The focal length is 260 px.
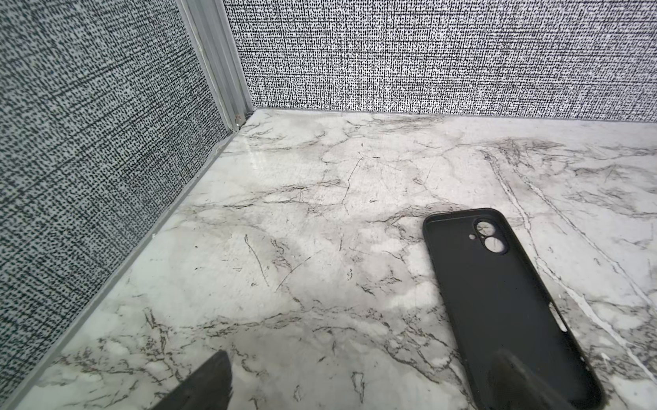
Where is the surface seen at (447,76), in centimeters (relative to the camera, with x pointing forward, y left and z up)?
(38.3, -17.9, 18.0)

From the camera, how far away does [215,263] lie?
0.240 metres

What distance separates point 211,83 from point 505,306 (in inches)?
18.92

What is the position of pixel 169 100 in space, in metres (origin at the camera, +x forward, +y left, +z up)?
(0.380, 0.206, 0.129)

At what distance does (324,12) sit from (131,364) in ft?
1.361

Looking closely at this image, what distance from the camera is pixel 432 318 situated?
0.182 meters

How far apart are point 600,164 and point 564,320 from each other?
0.220 metres

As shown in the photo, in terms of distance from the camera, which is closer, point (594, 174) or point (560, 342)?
point (560, 342)

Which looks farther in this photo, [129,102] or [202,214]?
[129,102]

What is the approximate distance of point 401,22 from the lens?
0.361 m

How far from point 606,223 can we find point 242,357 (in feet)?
1.081

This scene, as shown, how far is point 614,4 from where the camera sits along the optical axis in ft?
0.958

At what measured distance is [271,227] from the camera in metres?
0.262

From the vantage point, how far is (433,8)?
34.3 cm

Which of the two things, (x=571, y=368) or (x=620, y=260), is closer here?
(x=571, y=368)

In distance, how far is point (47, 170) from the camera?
260 mm

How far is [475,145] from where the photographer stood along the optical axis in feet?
1.054
